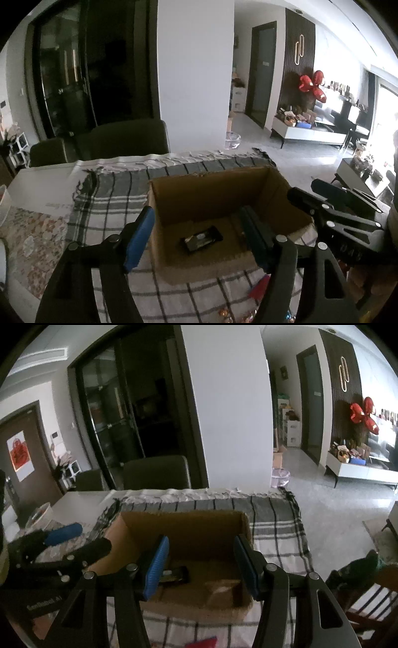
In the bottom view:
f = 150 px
> Which is nearer to the camera, would you say: the point at (226, 568) or the point at (197, 477)?
point at (226, 568)
> Let me know the depth of the point at (260, 458). Give it in metres. Digits only.
1.205
> Compute the depth of the point at (180, 475) in camera coordinates. Give it in metres. Digits only.
0.624
> In this picture, how far from the camera is the point at (324, 556) (metres)? Digits only.
0.871
> What's the depth of the point at (267, 453) in this frame (metres)? Digits only.
1.165
